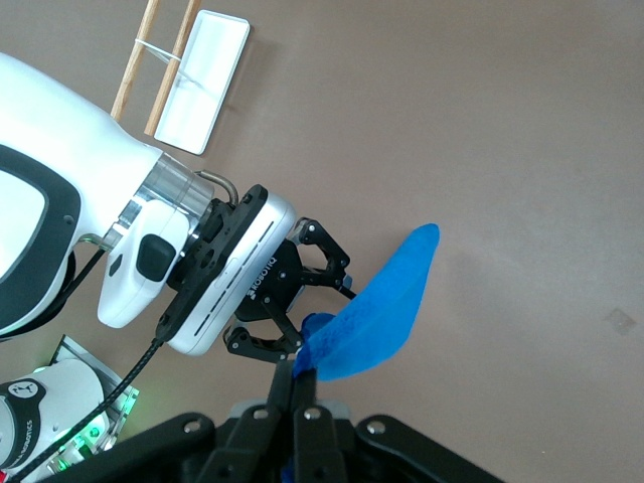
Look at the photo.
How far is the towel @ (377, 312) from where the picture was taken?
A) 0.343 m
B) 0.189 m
B
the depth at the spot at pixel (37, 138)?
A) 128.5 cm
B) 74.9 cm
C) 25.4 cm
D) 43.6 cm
C
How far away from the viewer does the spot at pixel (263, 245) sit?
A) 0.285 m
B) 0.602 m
A
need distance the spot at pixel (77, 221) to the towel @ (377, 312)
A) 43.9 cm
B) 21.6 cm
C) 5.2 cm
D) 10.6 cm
B
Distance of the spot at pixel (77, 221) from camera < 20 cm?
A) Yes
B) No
B
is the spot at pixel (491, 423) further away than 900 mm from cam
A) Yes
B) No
B
